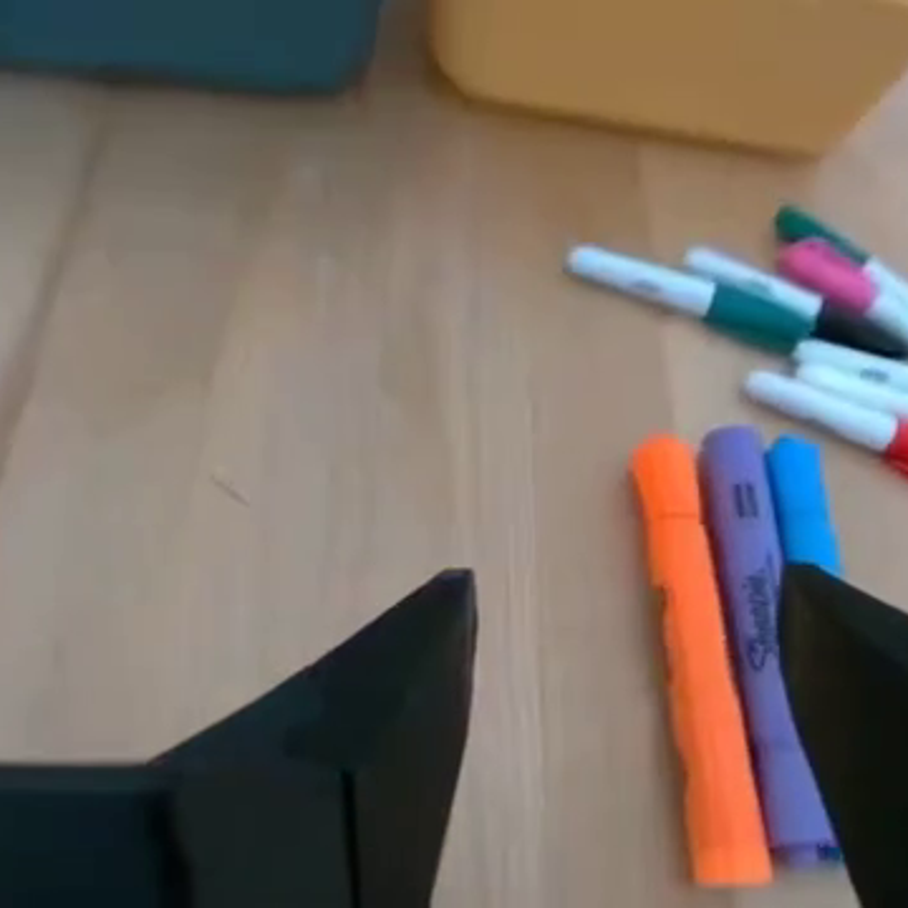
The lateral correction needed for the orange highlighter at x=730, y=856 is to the right.
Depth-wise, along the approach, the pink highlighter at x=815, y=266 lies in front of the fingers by 20.6 cm.
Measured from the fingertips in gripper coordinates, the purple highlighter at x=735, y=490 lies 4.4 cm right, 3.5 cm down and 12.0 cm forward.
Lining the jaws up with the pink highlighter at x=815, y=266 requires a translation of 8.8 cm right and 1.7 cm up.
